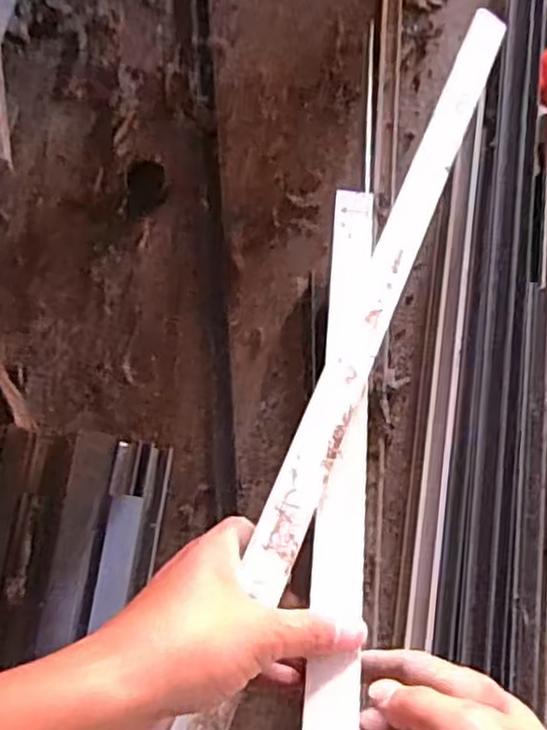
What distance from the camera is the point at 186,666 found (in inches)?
11.97

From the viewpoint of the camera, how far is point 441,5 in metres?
0.743

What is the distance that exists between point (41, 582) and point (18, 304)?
28.5cm

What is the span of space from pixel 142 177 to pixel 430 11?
0.327 meters

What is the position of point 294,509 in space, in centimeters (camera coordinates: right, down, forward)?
(1.3, 8.0, 39.6)

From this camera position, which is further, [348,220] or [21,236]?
[21,236]

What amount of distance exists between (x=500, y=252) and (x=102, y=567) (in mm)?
401

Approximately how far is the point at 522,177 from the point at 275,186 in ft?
0.722

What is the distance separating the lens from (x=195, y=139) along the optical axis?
71.3cm

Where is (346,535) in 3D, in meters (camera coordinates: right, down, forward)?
(0.043, 0.099, 0.414)

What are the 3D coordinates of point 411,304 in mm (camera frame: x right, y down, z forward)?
(123, -52, 642)

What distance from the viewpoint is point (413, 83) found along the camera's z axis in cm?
71.4

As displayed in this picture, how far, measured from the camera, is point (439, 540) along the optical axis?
55.8 centimetres

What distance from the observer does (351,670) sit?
36.6 centimetres

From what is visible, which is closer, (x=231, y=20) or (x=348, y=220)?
(x=348, y=220)

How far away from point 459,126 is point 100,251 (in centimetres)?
33.4

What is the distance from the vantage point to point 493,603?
519 millimetres

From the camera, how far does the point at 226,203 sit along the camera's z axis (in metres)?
0.689

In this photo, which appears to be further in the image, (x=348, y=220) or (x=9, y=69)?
(x=9, y=69)

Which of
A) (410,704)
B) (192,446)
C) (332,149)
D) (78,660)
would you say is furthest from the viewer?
(332,149)

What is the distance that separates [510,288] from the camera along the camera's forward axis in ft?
1.950

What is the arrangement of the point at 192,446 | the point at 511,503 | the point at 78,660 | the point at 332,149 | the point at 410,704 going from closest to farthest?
the point at 78,660 → the point at 410,704 → the point at 511,503 → the point at 192,446 → the point at 332,149

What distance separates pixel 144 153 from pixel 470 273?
324 mm
